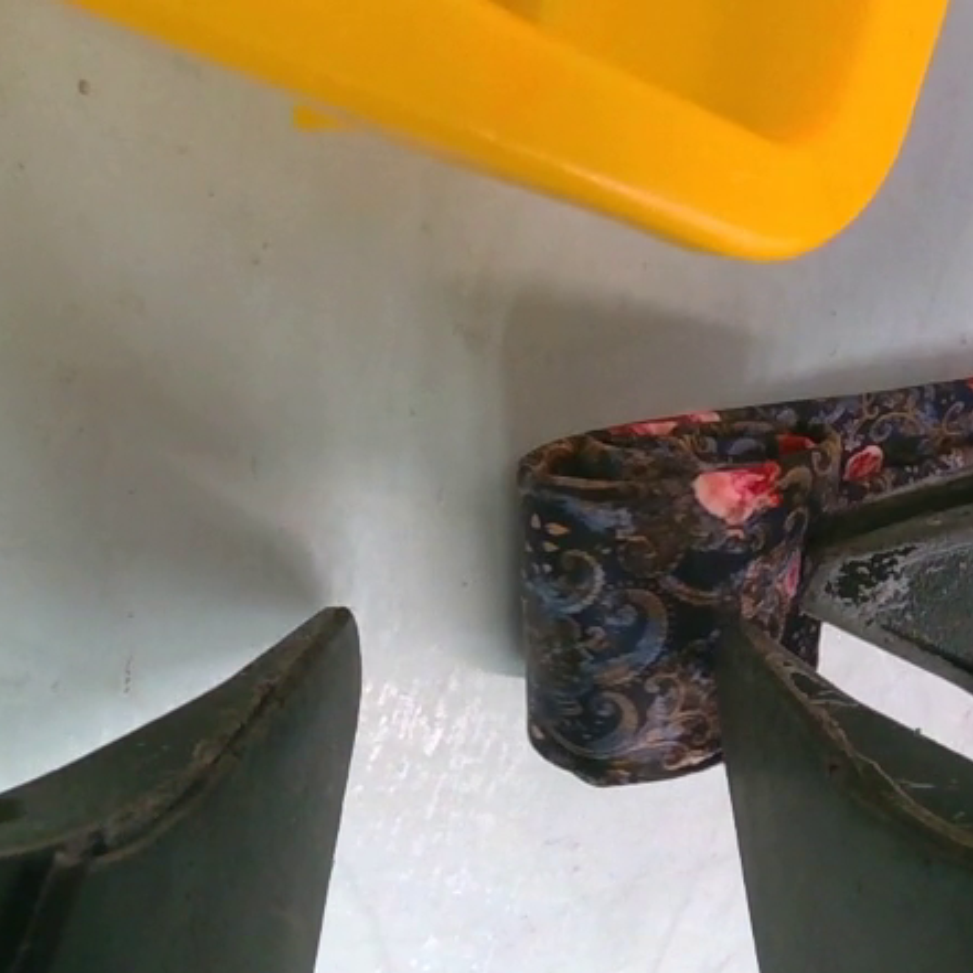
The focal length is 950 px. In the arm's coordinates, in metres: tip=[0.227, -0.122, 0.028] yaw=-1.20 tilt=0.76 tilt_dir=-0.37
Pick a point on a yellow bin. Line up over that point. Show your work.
Yellow bin: at (621, 109)
Going straight down, the gripper lands at: (460, 592)
Gap right in the picture ≈ -0.015 m, ignoring height (the point only appears right of the landing spot because of the viewpoint)
Gap up in the picture ≈ 0.075 m
Picture right, in the arm's axes = (cos(yaw), sin(yaw)) = (cos(-1.20), sin(-1.20)) = (0.362, -0.932)
Picture up, in the arm's axes = (-sin(yaw), cos(yaw)) = (0.932, 0.362)
Move = gap right × picture right + gap up × picture up = -0.015 × (0.362, -0.932) + 0.075 × (0.932, 0.362) = (0.064, 0.041) m
Goal = tip + move = (0.227, -0.122) + (0.064, 0.041) = (0.291, -0.081) m
Distance to move = √(0.064² + 0.041²) = 0.076 m
Lined up to begin with (within 0.02 m)? 0.076 ≥ 0.02, so no
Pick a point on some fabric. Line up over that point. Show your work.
Fabric: at (674, 506)
Going straight down, the gripper lands at: (460, 592)
Gap right in the picture ≈ 0.020 m
Gap up in the picture ≈ 0.022 m
Picture right, in the arm's axes = (cos(yaw), sin(yaw)) = (cos(-1.20), sin(-1.20)) = (0.362, -0.932)
Picture up, in the arm's axes = (-sin(yaw), cos(yaw)) = (0.932, 0.362)
Move = gap right × picture right + gap up × picture up = 0.020 × (0.362, -0.932) + 0.022 × (0.932, 0.362) = (0.028, -0.011) m
Goal = tip + move = (0.227, -0.122) + (0.028, -0.011) = (0.255, -0.133) m
Distance to move = √(0.028² + (-0.011)²) = 0.030 m
Lined up to begin with (within 0.02 m)? 0.030 ≥ 0.02, so no
